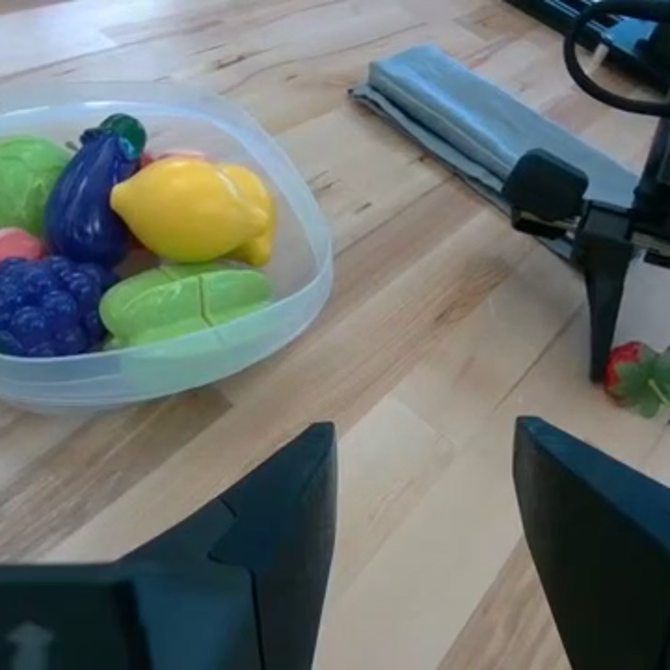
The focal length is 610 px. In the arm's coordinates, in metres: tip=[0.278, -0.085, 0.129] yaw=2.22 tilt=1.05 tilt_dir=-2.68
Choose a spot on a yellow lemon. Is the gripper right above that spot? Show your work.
Yellow lemon: at (198, 205)
Going straight down, the gripper lands at: (276, 631)
Offset right in the picture ≈ -0.058 m
Offset up in the picture ≈ 0.145 m
Picture right, in the arm's axes = (cos(yaw), sin(yaw)) = (cos(2.22), sin(2.22)) = (-0.605, 0.797)
Picture up, in the arm's axes = (-sin(yaw), cos(yaw)) = (-0.797, -0.605)
Move = offset right × picture right + offset up × picture up = -0.058 × (-0.605, 0.797) + 0.145 × (-0.797, -0.605) = (-0.080, -0.134) m
Goal = tip + move = (0.278, -0.085) + (-0.080, -0.134) = (0.198, -0.219) m
Distance to move = √((-0.080)² + (-0.134)²) = 0.156 m
Lined up (within 0.02 m)? 0.156 ≥ 0.02, so no
